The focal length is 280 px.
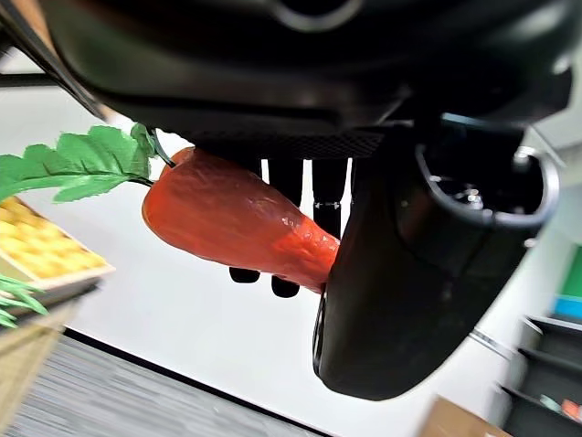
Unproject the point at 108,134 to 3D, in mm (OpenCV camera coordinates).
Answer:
(-65, -30, 103)

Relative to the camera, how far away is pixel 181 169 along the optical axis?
9.2 centimetres

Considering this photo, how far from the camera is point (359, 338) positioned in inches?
2.69

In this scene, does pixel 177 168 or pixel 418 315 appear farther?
pixel 177 168

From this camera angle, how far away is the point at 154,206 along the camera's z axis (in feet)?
0.307

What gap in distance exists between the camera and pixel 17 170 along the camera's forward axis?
0.094m

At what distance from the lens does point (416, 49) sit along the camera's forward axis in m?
0.043

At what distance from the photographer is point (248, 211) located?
0.092m

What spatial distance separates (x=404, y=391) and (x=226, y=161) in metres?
0.088

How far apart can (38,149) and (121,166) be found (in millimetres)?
24

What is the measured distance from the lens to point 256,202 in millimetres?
94

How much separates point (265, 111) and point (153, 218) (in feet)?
0.195

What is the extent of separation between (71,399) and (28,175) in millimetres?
1517

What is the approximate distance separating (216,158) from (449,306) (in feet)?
0.261

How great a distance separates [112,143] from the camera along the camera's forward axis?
4.09 inches

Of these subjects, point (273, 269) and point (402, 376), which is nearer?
point (402, 376)

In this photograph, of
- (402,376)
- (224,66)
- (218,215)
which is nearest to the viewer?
(224,66)

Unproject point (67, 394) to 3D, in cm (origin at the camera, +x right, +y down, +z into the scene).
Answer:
(-92.2, 72.6, 114.5)

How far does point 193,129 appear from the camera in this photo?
68 mm

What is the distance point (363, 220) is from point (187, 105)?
4.3 cm

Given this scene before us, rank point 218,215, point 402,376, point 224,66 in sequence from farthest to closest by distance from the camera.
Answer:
1. point 218,215
2. point 402,376
3. point 224,66

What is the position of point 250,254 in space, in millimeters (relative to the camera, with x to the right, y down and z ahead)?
(-13, 13, 94)
